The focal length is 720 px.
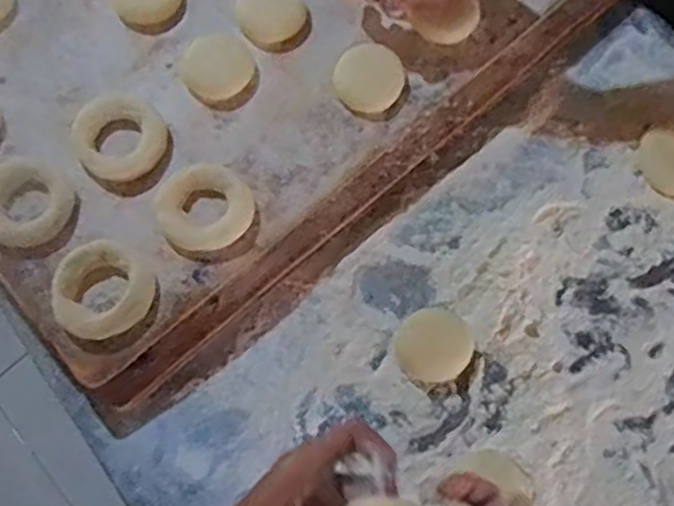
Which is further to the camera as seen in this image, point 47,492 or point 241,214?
point 47,492

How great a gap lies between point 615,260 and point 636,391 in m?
0.108

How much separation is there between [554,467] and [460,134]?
0.285 m

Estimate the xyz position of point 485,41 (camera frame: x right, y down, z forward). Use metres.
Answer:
(0.127, -0.180, 0.620)

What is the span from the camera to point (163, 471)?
547mm

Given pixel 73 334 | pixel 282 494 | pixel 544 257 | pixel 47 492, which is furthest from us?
pixel 47 492

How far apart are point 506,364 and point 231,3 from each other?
387 mm

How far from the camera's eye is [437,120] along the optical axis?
614 mm

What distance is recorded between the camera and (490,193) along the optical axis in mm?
624

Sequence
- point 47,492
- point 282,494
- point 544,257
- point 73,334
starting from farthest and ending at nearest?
point 47,492
point 544,257
point 73,334
point 282,494

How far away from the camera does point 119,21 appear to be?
24.65 inches

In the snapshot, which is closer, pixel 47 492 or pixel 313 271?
pixel 313 271

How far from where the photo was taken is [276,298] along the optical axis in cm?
58.7

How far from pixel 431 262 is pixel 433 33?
7.75 inches

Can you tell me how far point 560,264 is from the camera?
1.958 feet

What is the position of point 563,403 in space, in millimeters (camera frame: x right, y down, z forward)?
(172, 115, 556)

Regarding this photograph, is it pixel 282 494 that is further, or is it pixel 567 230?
pixel 567 230

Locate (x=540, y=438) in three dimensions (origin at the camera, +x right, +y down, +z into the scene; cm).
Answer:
(15.3, 13.9, 54.8)

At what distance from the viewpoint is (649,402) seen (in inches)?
22.14

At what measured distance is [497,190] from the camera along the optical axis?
24.57 inches

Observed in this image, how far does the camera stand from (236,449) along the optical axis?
556mm

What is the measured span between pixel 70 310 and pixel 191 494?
167mm

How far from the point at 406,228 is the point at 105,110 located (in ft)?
0.890
